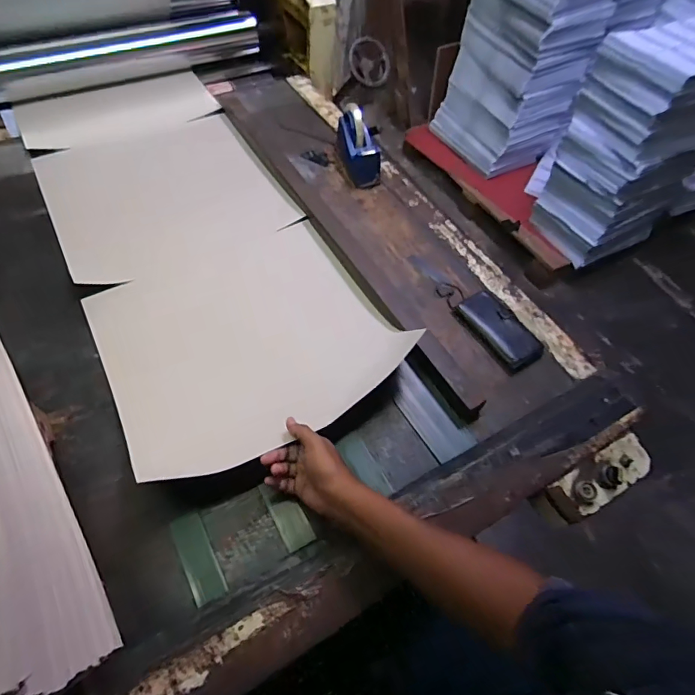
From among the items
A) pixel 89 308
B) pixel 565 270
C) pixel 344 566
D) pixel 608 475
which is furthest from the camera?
pixel 565 270

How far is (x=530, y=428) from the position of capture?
27.11 inches

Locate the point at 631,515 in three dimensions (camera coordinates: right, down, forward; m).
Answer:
(0.868, 0.512, 1.373)

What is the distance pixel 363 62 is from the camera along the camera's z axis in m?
1.248

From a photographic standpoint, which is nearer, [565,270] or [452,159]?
[565,270]

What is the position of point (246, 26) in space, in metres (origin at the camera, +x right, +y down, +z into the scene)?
(-0.276, -0.882, 1.234)

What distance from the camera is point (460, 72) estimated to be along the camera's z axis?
2115 mm

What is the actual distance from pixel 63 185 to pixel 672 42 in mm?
1964

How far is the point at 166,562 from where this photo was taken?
55.6 centimetres

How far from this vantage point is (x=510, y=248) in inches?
81.74

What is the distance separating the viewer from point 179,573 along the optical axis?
21.72 inches

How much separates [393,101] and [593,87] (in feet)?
3.531

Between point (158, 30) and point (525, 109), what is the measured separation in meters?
1.489

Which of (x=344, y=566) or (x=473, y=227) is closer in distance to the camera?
(x=344, y=566)

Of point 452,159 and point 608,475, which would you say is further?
point 452,159

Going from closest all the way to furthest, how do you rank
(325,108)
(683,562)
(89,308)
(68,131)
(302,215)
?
(89,308), (302,215), (68,131), (325,108), (683,562)

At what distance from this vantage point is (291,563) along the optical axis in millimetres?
562

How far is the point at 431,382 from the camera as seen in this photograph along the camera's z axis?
2.368 ft

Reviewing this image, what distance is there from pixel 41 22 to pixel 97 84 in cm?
17.0

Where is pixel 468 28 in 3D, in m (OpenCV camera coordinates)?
(0.539, -1.421, 2.003)

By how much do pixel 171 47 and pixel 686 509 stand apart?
204.5 centimetres

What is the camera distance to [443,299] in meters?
0.835

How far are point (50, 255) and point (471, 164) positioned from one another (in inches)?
81.84
